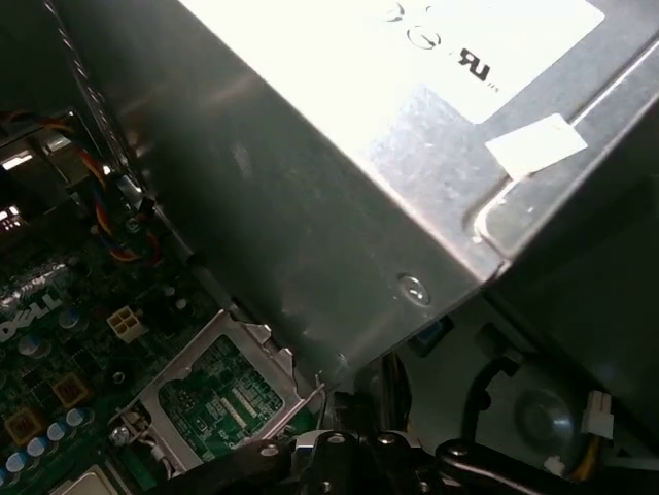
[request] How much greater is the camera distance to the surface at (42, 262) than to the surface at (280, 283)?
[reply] About 6.2 centimetres further away.
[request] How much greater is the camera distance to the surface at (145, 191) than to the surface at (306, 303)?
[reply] About 9.0 centimetres further away.
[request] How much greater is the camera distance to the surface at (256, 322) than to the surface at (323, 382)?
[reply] About 3.2 centimetres further away.
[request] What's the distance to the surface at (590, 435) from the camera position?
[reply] Estimated at 18.6 centimetres.
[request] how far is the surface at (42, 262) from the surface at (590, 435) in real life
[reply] It comes to 26.3 centimetres.
